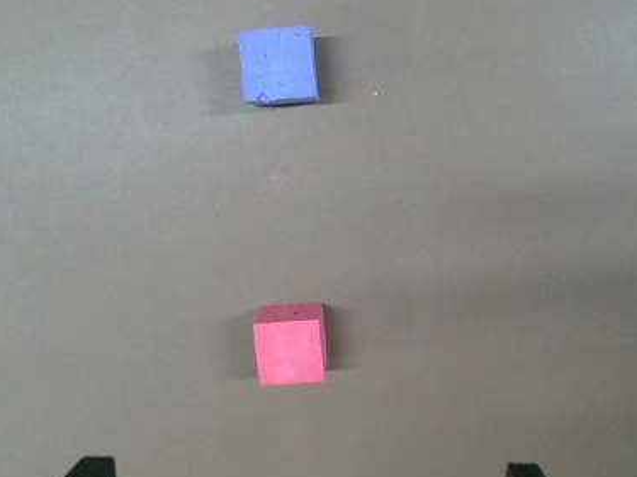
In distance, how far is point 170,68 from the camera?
61.7cm

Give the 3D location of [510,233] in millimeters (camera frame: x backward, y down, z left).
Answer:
(-625, -5, -185)

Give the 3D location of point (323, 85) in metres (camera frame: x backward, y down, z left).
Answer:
(-0.613, -0.141, -0.005)

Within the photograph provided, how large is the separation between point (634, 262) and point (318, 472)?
379mm

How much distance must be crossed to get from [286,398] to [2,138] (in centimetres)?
36.8

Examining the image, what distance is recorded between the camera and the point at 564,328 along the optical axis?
2.086 feet

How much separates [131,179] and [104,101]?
0.08 m

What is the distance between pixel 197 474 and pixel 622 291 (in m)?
0.47

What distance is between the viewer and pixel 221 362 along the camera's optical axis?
0.66 meters

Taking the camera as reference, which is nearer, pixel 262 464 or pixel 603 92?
pixel 603 92

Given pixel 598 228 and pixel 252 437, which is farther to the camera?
pixel 252 437

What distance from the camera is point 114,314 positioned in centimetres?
65.5

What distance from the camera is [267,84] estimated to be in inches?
21.98

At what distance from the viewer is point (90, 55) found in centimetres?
61.9

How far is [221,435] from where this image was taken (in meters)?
0.67

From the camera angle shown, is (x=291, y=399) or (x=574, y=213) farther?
(x=291, y=399)

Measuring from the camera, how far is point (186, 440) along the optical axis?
0.67 metres

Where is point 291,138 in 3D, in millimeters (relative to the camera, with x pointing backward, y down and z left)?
(-621, -94, 25)

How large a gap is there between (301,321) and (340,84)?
22.1 cm

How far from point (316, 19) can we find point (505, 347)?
0.36 metres

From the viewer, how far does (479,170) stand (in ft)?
2.03
